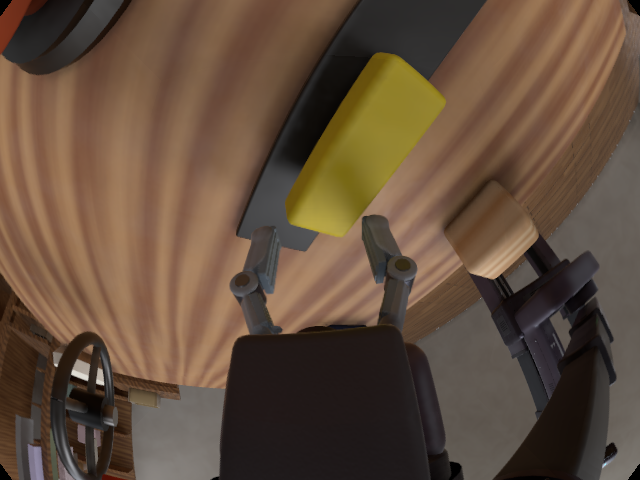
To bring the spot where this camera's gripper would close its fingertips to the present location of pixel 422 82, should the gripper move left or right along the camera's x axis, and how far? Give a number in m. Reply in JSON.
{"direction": "right", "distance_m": 0.039}

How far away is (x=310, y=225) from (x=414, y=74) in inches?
3.25

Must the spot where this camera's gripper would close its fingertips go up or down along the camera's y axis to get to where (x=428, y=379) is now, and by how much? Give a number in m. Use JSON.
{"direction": "down", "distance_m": 0.034}

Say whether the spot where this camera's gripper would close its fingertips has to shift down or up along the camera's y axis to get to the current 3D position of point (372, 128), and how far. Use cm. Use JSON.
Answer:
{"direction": "up", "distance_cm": 4.4}

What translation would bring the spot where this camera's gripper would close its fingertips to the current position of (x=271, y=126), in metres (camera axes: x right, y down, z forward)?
(-0.028, -0.065, 0.001)

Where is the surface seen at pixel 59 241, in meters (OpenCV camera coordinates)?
(-0.254, 0.001, 0.127)

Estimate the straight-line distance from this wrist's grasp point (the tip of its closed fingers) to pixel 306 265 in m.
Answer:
0.10

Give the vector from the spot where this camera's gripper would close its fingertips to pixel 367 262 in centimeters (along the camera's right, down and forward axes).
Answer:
(4.8, 2.2, 11.7)

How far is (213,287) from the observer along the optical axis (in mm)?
219

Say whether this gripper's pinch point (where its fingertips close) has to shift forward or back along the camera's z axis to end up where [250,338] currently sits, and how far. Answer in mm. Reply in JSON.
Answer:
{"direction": "back", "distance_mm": 81}

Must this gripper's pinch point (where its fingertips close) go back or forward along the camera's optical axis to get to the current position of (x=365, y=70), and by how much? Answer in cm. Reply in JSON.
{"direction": "back", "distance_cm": 4.4}

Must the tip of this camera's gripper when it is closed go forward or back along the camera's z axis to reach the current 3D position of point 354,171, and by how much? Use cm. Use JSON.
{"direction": "back", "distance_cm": 2.3}

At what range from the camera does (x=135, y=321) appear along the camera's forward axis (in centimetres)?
24.7

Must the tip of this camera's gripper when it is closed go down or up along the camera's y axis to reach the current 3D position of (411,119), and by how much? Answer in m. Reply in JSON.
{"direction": "up", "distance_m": 0.050}

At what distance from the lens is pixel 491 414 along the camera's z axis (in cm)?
209.4

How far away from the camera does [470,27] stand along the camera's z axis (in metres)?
0.08

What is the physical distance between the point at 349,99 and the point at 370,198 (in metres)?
0.05

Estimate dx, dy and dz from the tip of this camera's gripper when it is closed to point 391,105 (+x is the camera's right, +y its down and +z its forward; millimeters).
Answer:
(27, -52, -43)

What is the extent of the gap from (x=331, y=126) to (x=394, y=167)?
0.109 feet

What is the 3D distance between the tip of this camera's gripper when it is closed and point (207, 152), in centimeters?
8.6
